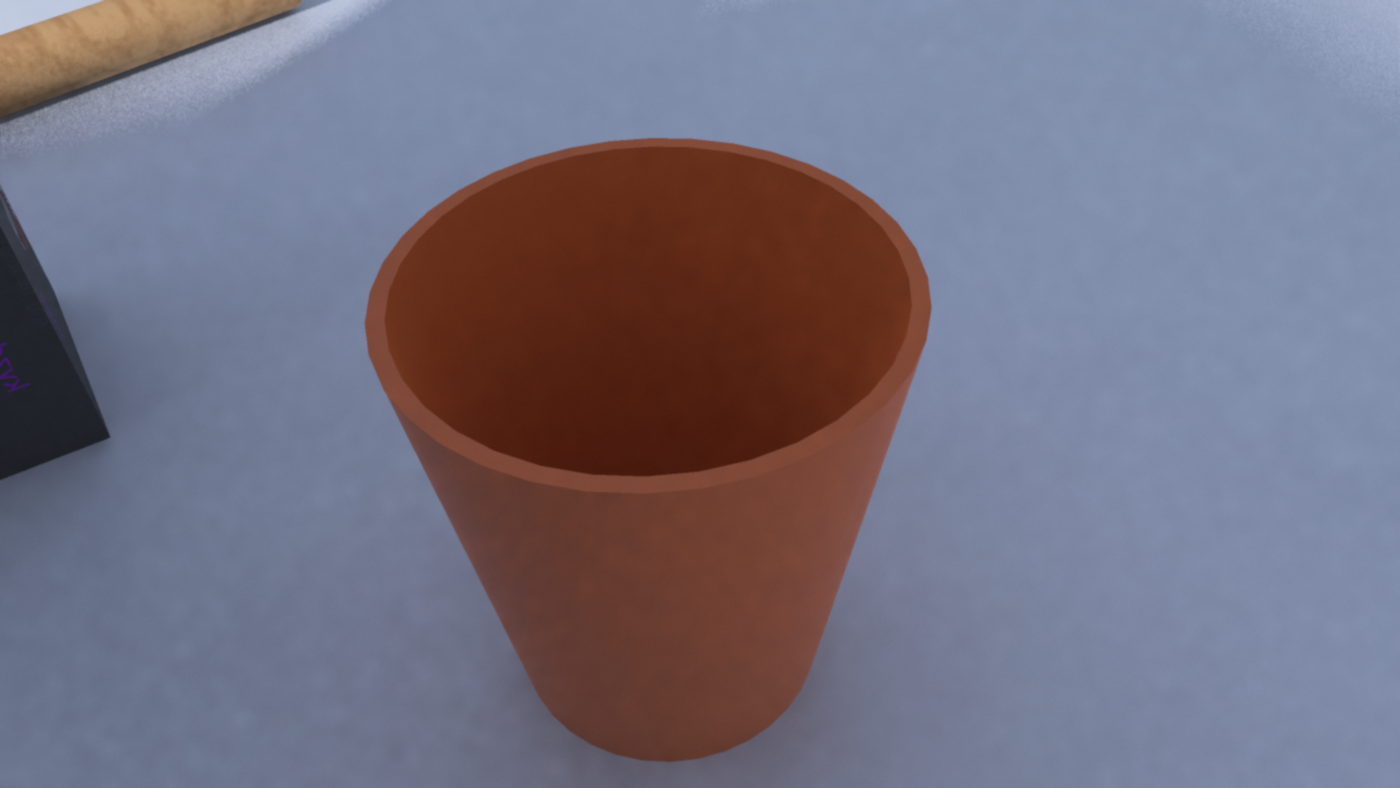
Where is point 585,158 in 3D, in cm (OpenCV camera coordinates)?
(-2.1, -4.3, 21.2)

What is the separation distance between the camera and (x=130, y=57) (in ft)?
1.382

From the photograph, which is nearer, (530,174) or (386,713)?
(530,174)

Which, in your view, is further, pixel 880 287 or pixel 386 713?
pixel 386 713

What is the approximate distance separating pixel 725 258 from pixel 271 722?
129 mm

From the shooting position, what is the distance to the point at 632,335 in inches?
9.29

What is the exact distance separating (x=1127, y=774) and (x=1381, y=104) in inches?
11.45

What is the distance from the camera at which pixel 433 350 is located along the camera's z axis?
0.200 meters

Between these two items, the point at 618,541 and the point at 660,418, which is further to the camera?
the point at 660,418

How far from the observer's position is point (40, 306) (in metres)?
0.262

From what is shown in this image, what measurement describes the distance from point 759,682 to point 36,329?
0.184 m

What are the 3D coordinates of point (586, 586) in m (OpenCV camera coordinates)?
(-0.017, 0.029, 0.173)

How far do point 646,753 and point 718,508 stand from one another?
0.085 metres

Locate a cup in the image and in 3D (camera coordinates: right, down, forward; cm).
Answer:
(646, 374), at (-1.1, -0.4, 24.2)

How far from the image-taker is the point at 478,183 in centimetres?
20.5

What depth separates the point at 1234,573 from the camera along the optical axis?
255mm

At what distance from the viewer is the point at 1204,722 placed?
9.00 inches

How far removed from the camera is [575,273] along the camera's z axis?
8.83 inches
